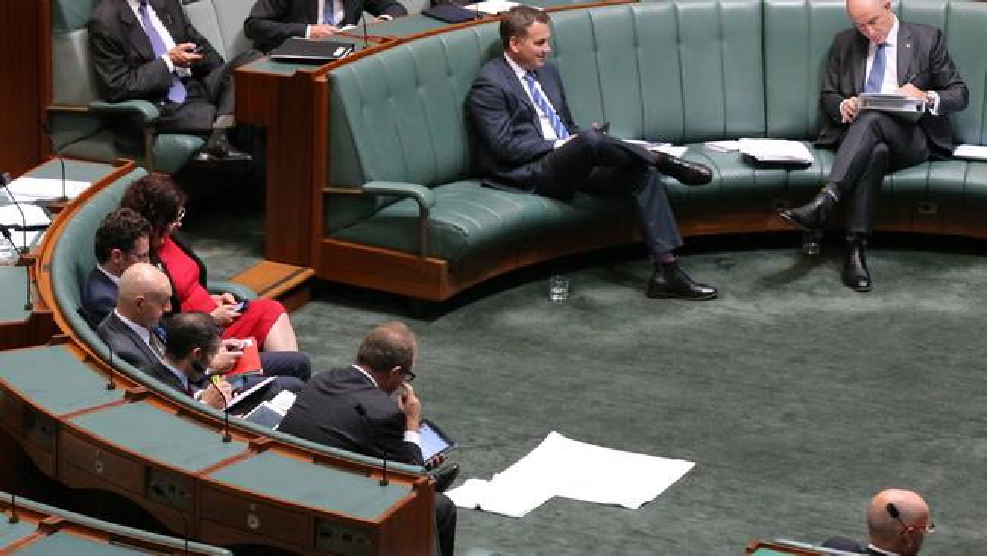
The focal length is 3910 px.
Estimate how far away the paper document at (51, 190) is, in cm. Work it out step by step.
Edges: (0, 188), (87, 188)
Physical span ~ 30.0 cm
Span in pixels = 87 - 0 = 87 px
Depth = focal length * physical span / span in pixels = 3910 * 30.0 / 87 = 1348.3 cm
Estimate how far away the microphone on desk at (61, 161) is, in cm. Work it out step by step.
Edges: (48, 121), (63, 202)
Physical span ~ 34.9 cm
Span in pixels = sqrt((63 - 48)**2 + (202 - 121)**2) = 82 px
Depth = focal length * physical span / span in pixels = 3910 * 34.9 / 82 = 1664.1 cm
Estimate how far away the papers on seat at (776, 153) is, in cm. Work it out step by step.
Edges: (738, 149), (811, 153)
Physical span ~ 32.1 cm
Span in pixels = sqrt((811 - 738)**2 + (153 - 149)**2) = 73 px
Depth = focal length * physical span / span in pixels = 3910 * 32.1 / 73 = 1719.3 cm
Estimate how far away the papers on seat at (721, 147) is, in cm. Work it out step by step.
Edges: (703, 145), (739, 144)
Physical span ~ 15.7 cm
Span in pixels = sqrt((739 - 703)**2 + (145 - 144)**2) = 36 px
Depth = focal length * physical span / span in pixels = 3910 * 15.7 / 36 = 1705.2 cm
